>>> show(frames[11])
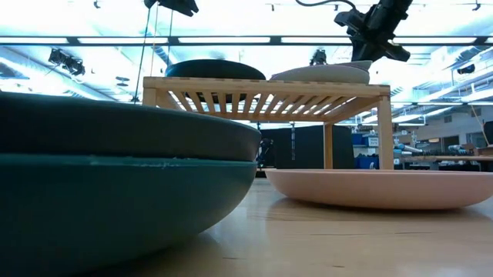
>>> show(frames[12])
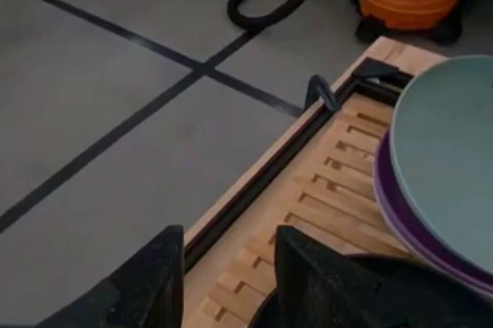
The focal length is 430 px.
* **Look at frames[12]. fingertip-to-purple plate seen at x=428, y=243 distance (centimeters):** 26.8
